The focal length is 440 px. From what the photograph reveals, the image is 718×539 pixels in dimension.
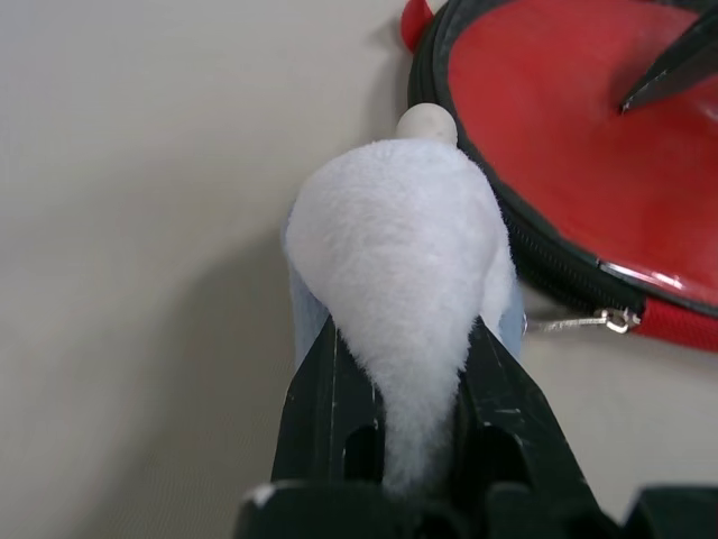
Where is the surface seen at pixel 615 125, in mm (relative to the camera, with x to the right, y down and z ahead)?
(99, -56, 169)

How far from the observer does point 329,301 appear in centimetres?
7.2

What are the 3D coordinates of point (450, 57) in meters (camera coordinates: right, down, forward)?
(0.036, -0.083, 0.171)

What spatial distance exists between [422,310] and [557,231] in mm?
85

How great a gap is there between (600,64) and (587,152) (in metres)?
0.054

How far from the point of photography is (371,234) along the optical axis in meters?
0.070

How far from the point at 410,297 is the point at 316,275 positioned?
0.019 meters

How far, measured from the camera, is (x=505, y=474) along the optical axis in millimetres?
58

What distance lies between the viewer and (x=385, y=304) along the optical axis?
6.5 centimetres

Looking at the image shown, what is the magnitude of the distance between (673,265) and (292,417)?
0.422 ft

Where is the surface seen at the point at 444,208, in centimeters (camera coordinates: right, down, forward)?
(1.4, -1.0, 7.4)

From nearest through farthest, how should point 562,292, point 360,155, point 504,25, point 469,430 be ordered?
point 469,430
point 360,155
point 562,292
point 504,25

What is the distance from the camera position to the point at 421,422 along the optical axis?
2.43 inches

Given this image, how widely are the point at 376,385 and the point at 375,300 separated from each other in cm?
1.2

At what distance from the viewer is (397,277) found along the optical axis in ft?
0.216

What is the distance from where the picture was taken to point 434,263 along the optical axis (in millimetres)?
67

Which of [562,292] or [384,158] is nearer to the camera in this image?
[384,158]

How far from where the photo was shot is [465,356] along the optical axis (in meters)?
0.065

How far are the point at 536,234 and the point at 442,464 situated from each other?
0.088m

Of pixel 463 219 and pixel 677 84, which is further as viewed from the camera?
pixel 677 84

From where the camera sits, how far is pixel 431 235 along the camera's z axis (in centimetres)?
6.9

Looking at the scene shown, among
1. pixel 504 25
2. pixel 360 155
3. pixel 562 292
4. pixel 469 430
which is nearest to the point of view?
pixel 469 430

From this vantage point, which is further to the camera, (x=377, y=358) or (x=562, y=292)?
(x=562, y=292)
